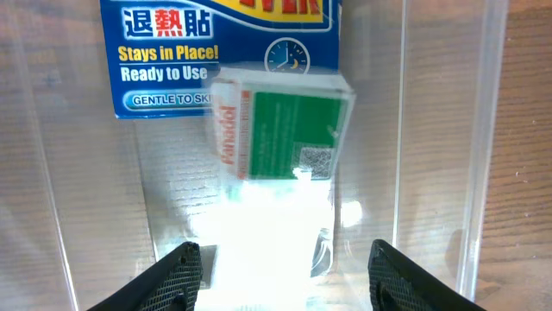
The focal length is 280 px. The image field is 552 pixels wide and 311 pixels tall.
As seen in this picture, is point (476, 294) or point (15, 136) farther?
point (476, 294)

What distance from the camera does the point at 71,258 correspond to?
0.165 meters

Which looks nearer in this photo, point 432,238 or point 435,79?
point 435,79

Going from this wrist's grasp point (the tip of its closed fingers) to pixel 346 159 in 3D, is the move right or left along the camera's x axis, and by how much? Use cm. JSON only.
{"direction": "right", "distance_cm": 4.2}

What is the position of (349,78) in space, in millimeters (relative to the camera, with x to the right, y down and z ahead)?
(41, -45, 162)

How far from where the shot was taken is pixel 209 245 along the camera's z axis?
17.2cm

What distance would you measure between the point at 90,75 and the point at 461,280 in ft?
0.888

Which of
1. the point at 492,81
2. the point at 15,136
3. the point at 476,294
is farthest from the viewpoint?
the point at 476,294

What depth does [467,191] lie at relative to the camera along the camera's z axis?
0.607ft

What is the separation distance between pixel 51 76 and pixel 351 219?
0.618ft

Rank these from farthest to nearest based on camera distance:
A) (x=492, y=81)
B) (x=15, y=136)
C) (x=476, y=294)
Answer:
(x=476, y=294) → (x=492, y=81) → (x=15, y=136)

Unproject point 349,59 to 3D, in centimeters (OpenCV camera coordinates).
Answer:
(4.0, -5.5, 16.0)

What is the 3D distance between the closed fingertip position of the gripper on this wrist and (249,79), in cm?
6.8

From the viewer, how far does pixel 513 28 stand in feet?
0.546

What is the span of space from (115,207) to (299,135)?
12.1cm

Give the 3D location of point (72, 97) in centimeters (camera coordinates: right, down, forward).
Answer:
(-11.0, -3.1, 14.8)

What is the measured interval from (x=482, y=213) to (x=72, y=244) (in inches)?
10.33

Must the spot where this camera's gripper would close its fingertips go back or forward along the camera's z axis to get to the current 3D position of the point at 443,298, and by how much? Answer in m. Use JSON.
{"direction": "back", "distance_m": 0.037}

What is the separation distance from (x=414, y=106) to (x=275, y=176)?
0.344 feet

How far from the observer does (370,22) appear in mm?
157

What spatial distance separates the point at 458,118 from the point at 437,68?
3.5 cm

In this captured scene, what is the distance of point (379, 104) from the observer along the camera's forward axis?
0.547 ft

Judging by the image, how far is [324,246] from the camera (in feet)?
0.591

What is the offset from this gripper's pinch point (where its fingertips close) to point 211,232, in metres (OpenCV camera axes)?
(-0.040, 0.013, 0.075)

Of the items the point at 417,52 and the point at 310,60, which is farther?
the point at 417,52

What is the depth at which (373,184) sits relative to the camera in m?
0.177

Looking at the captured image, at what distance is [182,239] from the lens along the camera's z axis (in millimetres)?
170
